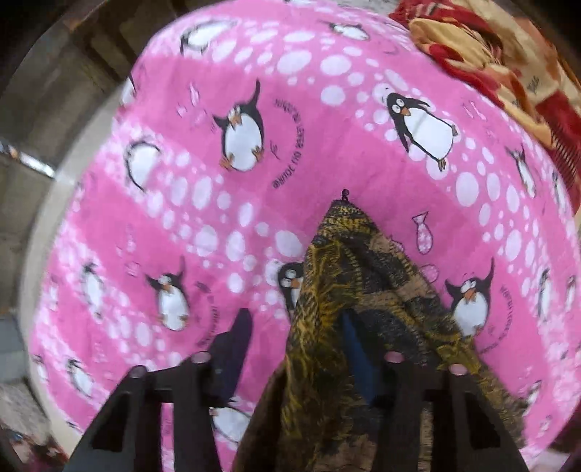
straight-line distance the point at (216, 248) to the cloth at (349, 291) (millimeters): 94
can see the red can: No
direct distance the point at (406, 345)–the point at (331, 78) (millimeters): 166
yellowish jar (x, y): Yellowish jar not visible
